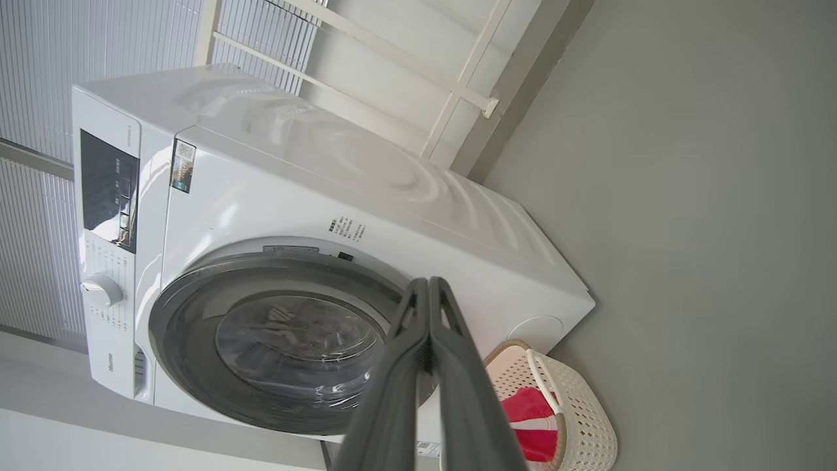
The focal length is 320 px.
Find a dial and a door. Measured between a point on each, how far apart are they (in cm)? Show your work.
Dial: pixel (101, 289), depth ~ 47.8 cm
Door: pixel (189, 339), depth ~ 51.9 cm
Difference across the image ~ 14.0 cm
Depth difference = 51.9 - 47.8 = 4.1 cm
Straight-line distance = sqrt(difference across the image**2 + depth difference**2) = sqrt(14.0**2 + 4.1**2) = 14.6 cm
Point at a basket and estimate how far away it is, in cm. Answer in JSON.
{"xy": [589, 426], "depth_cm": 45.5}
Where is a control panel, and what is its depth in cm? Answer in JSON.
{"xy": [108, 189], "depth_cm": 40.9}
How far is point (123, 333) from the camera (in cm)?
54.7
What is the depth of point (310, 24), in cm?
118.4
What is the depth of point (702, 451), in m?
0.376
